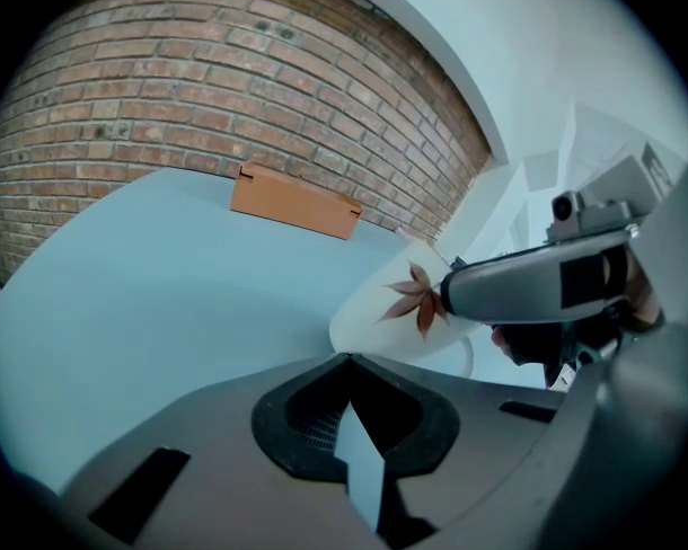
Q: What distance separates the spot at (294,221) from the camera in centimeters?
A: about 30 centimetres
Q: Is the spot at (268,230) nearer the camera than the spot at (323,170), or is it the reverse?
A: the spot at (268,230)
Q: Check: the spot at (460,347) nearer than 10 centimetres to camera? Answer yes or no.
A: no
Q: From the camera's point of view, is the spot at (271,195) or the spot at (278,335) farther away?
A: the spot at (271,195)
